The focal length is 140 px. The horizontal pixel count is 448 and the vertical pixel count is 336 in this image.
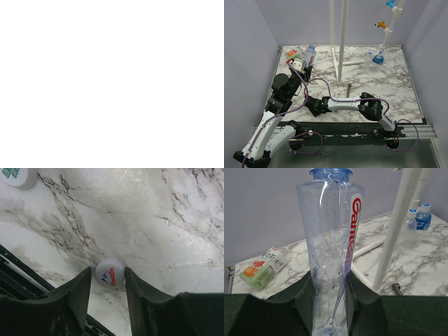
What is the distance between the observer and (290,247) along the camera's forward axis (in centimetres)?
71.4

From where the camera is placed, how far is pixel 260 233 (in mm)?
631

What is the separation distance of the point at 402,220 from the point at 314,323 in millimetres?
233

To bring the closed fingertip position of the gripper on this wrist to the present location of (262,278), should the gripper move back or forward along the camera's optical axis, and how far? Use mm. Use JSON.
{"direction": "forward", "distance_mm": 393}

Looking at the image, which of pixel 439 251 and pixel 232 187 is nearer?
pixel 232 187

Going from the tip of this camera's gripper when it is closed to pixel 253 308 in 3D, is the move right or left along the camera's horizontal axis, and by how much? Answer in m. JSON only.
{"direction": "left", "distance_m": 0.020}

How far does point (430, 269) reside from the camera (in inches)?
21.99

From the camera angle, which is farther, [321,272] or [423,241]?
[423,241]

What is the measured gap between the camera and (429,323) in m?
0.030

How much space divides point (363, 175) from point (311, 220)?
2.168 ft

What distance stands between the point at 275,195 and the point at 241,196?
0.390ft

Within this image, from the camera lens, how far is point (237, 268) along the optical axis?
650 millimetres

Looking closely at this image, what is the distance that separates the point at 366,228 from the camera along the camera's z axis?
30.21 inches

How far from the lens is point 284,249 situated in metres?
0.712

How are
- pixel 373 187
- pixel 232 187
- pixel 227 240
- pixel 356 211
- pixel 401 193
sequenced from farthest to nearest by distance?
pixel 373 187
pixel 227 240
pixel 232 187
pixel 401 193
pixel 356 211

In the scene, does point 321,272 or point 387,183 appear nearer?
point 321,272

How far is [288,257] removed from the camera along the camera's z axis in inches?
26.40

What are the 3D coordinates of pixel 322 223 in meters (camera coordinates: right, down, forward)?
(-0.010, -0.020, 0.093)

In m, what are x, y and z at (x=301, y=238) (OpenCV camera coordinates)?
(-0.192, -0.081, 0.746)

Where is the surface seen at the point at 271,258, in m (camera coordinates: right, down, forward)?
(-0.271, 0.021, 0.565)

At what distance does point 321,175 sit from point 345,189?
2.0cm

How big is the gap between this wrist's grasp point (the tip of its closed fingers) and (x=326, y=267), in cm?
4.3

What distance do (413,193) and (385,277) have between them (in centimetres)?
39.0

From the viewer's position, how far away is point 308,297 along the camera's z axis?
0.105m

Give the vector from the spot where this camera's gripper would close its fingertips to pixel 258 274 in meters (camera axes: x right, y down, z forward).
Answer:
(-0.298, 0.062, 0.376)

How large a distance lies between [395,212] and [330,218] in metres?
0.201

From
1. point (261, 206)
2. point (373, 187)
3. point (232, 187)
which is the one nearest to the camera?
point (232, 187)
